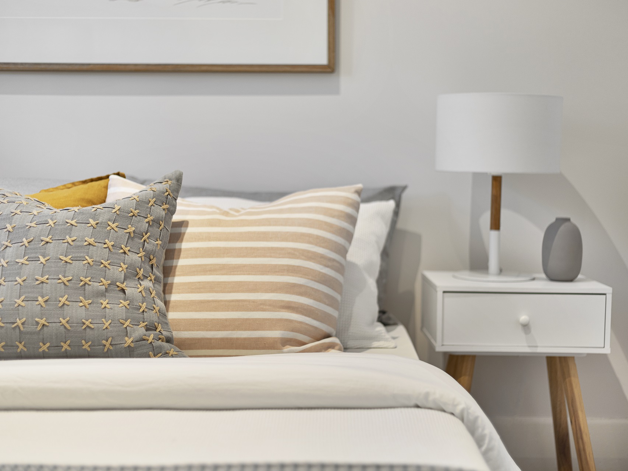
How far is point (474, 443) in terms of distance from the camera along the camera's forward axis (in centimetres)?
75

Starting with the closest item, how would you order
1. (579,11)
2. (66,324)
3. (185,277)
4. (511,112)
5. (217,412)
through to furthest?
1. (217,412)
2. (66,324)
3. (185,277)
4. (511,112)
5. (579,11)

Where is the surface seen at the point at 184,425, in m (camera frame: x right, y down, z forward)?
(-0.18, 0.26, 0.75)

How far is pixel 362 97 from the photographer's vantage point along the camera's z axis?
1.93m

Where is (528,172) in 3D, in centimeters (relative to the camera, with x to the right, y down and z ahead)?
(63, -19, 158)

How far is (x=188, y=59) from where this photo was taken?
75.1 inches

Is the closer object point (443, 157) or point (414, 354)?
point (414, 354)

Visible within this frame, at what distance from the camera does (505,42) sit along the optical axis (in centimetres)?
189

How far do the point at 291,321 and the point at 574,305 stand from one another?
0.92m

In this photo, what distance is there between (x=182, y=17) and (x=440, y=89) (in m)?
0.95

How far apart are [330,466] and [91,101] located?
1729mm

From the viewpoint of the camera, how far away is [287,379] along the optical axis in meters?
0.82

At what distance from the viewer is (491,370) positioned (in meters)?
1.98

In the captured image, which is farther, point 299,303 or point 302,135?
point 302,135

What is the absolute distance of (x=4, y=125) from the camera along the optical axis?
199cm

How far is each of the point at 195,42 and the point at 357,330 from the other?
116cm

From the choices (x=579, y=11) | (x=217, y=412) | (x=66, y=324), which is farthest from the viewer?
(x=579, y=11)

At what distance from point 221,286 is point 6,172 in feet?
4.07

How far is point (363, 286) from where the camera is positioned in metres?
1.53

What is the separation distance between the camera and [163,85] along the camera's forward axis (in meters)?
1.95

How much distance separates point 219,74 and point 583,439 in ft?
5.59

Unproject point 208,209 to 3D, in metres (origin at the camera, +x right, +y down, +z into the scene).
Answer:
(-0.28, -0.07, 1.40)

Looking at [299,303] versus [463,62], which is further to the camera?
[463,62]
